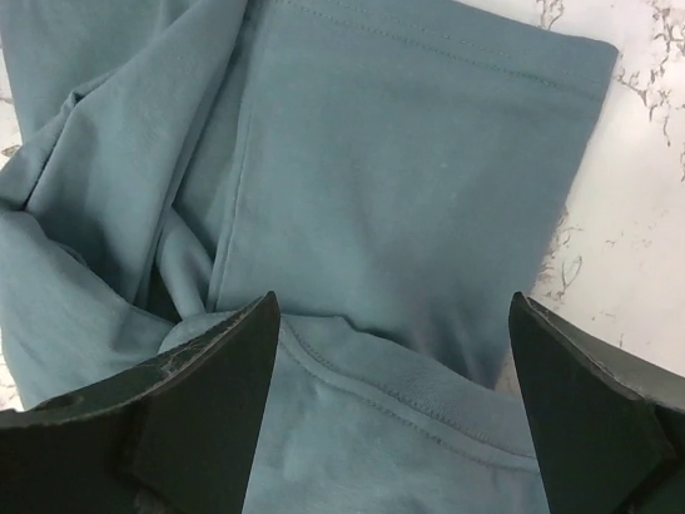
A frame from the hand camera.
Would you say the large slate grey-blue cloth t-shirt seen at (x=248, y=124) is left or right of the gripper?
For the large slate grey-blue cloth t-shirt seen at (x=248, y=124), it's left.
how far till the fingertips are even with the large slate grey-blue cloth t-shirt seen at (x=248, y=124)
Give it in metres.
It's 0.099 m.
